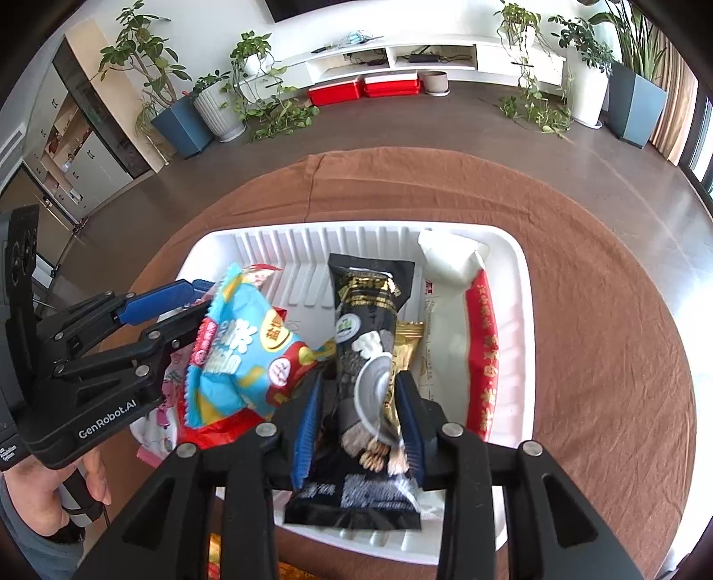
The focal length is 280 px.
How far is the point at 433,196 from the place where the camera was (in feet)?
0.703

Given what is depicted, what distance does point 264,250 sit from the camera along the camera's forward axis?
209mm

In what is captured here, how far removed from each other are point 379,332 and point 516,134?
145.2 cm

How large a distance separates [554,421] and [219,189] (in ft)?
5.601

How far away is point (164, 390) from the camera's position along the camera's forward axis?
138 mm

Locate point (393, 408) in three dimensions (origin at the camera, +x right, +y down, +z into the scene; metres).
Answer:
(0.015, 0.040, 0.105)

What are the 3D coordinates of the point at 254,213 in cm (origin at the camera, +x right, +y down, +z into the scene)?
(-11.0, -10.2, 26.4)

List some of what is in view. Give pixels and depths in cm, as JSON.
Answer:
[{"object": "long black packet", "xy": [366, 312], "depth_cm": 12.4}, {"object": "light-blue packet", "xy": [235, 352], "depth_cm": 11.3}, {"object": "white-and-red bag", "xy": [450, 312], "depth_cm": 13.3}]

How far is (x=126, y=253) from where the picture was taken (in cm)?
143.3

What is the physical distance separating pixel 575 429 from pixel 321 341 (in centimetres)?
17.1

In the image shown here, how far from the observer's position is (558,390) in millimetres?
126

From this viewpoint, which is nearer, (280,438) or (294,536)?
(280,438)

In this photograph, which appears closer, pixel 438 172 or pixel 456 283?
pixel 456 283

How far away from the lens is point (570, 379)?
0.412 ft

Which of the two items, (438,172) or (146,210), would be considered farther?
(146,210)

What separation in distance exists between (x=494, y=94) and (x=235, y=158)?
5.788 ft

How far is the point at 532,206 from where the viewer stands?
0.621 feet

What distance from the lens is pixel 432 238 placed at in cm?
14.4
